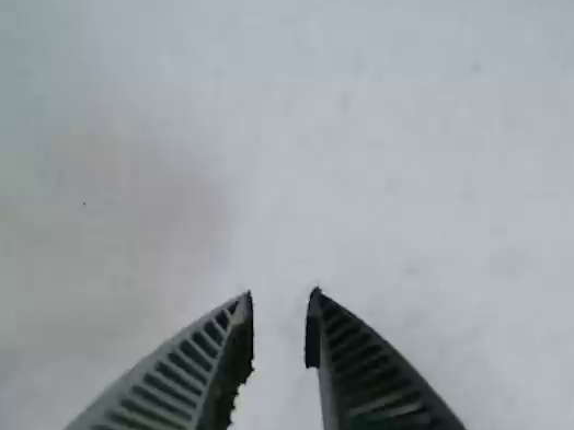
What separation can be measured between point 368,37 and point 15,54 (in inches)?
5.25

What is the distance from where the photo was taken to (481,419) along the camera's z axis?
177 millimetres

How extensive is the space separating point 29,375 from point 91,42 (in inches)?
4.68

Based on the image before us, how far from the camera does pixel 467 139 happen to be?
0.198 meters

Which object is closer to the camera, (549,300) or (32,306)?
(32,306)

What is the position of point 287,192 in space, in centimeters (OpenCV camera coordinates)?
(0.0, -0.9, 18.3)

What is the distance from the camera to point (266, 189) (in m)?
0.182

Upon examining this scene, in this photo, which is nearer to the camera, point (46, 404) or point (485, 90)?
point (46, 404)

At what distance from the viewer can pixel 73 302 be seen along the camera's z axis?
0.536ft

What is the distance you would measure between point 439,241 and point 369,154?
4.2 centimetres

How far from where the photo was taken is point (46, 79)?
17.8 cm

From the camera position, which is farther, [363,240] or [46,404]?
[363,240]

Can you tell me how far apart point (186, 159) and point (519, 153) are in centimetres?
13.1

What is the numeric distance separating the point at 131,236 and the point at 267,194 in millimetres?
50

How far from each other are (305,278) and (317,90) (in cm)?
7.3

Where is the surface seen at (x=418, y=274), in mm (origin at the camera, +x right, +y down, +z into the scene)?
(49, 22, 184)

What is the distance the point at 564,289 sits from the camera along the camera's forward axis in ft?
0.626

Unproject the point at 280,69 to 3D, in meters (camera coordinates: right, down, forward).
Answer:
(-0.002, -0.057, 0.193)

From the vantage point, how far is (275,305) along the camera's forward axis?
173mm

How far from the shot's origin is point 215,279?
0.172 meters

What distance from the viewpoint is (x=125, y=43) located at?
18.5 centimetres
